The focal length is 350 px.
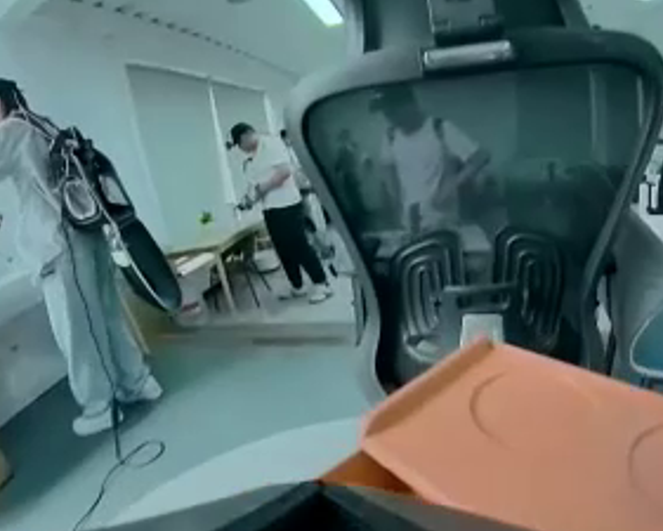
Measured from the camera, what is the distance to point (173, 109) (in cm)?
341.2

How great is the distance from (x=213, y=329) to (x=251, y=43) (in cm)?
348.4

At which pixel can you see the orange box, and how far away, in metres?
(612, 480), 0.134 metres

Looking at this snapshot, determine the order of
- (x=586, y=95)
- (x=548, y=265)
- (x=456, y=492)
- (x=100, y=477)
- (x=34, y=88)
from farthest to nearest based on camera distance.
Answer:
(x=34, y=88) > (x=100, y=477) > (x=548, y=265) > (x=586, y=95) > (x=456, y=492)

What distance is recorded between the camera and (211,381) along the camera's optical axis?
184.9cm

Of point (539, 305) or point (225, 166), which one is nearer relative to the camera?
point (539, 305)

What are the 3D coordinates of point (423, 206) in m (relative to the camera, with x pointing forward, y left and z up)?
(0.538, -0.140, 0.092)

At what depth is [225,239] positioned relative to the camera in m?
3.005

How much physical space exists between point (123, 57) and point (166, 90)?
600 mm

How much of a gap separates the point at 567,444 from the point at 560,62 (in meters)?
0.401

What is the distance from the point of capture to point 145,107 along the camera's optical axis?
9.971 ft

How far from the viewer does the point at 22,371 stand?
5.158 feet

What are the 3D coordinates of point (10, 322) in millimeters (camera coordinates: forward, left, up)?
(1535, 1750, -255)

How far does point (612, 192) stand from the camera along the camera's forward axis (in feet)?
1.400

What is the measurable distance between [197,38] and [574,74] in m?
4.395

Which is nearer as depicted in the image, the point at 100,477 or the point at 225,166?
the point at 100,477

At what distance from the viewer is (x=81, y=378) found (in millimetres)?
1410

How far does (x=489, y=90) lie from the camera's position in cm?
39.4
